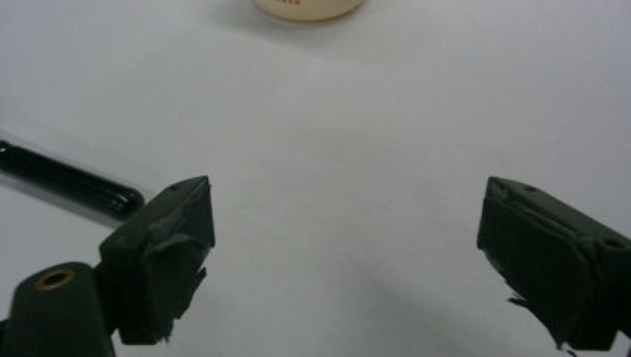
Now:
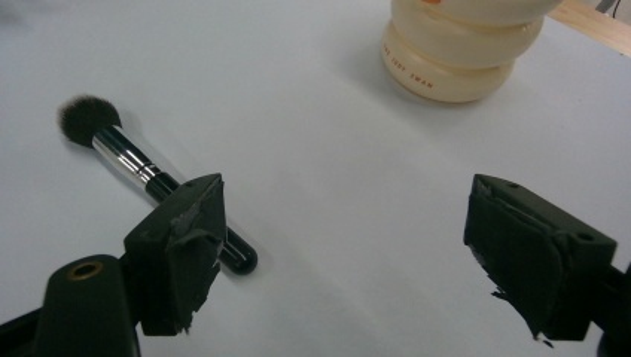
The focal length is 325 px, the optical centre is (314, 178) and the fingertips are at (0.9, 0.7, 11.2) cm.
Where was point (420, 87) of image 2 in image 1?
[288, 7]
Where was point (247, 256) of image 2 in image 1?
[129, 198]
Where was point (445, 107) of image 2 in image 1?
[323, 25]
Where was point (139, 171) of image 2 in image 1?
out of view
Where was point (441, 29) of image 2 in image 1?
out of view
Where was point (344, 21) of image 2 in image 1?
out of view
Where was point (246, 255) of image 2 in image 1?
[127, 196]
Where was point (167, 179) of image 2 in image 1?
[25, 152]
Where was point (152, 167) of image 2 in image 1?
[2, 144]
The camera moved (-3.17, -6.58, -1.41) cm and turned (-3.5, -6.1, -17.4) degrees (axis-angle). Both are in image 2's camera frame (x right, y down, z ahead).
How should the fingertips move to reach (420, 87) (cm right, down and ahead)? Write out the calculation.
Same point in image 1: (288, 7)
Lens distortion: small
Without the rotation = (288, 7) rotated by (3.5, 6.1, 17.4) degrees = (379, -15)
Disparity in y = -15 - 87 = -102 px
Pixels from centre = -15 - 178 = -193 px
Depth = (focal length * move down - pixels from centre * move ahead) / disparity = (325 * (-6.58) - (-193) * (-1.41)) / (-102) = (-2138.5 - 272.13) / (-102) = -2410.63 / (-102) = 23.6 cm
Right of the camera = (x - centre x) * depth / focal length = (420 - 314) * 23.6 / 325 = 7.7 cm
Down from the camera = (y - centre y) * depth / focal length = (87 - 178) * 23.6 / 325 = -6.6 cm
Offset = (right, down, depth) - fingertips = (7.7, -6.6, 23.6) - (0.9, 0.7, 11.2) = (6.8, -7.3, 12.4) cm
Is that point where the fingertips would close? no
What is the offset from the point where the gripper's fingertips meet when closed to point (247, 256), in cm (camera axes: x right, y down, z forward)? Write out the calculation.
Same point in image 1: (129, 198)
Lens distortion: small
Without the rotation = (129, 198) rotated by (3.5, 6.1, 17.4) degrees = (177, 129)
Disparity in y = 129 - 256 = -127 px
Pixels from centre = 129 - 178 = -49 px
Depth = (focal length * move down - pixels from centre * move ahead) / disparity = (325 * (-6.58) - (-49) * (-1.41)) / (-127) = (-2138.5 - 69.09) / (-127) = -2207.59 / (-127) = 17.4 cm
Right of the camera = (x - centre x) * depth / focal length = (247 - 314) * 17.4 / 325 = -3.6 cm
Down from the camera = (y - centre y) * depth / focal length = (256 - 178) * 17.4 / 325 = 4.2 cm
Offset = (right, down, depth) - fingertips = (-3.6, 4.2, 17.4) - (0.9, 0.7, 11.2) = (-4.5, 3.5, 6.2) cm
Is that point where the fingertips would close? no
